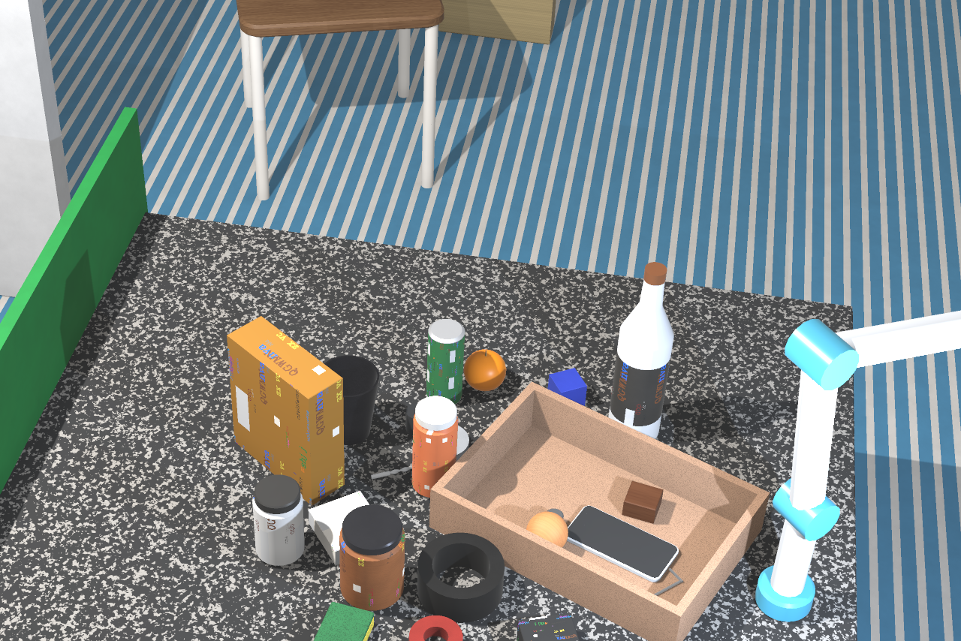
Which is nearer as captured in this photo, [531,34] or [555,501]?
[555,501]

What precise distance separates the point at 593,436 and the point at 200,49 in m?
2.28

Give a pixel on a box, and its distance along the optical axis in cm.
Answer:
[287,408], 225.9 cm

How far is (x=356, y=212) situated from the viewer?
3.84 meters

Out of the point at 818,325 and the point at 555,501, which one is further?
the point at 555,501

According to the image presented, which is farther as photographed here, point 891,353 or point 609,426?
point 609,426

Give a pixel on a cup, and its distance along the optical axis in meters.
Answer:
[356,395], 2.353 meters

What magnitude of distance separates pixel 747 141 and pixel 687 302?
1508 mm

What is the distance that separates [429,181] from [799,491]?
77.65 inches

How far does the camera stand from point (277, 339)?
2287 millimetres

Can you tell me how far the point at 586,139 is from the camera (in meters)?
4.09

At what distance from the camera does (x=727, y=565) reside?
2243 millimetres

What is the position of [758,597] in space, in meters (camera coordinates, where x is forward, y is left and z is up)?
(2.226, -0.367, -0.366)

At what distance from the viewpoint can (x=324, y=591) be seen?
222.5 cm

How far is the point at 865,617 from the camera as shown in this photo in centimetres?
300.8

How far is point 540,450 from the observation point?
95.83 inches

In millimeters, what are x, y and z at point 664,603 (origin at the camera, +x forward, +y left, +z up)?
(2138, -232, -358)

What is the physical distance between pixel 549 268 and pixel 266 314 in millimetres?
468

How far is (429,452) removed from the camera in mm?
2294
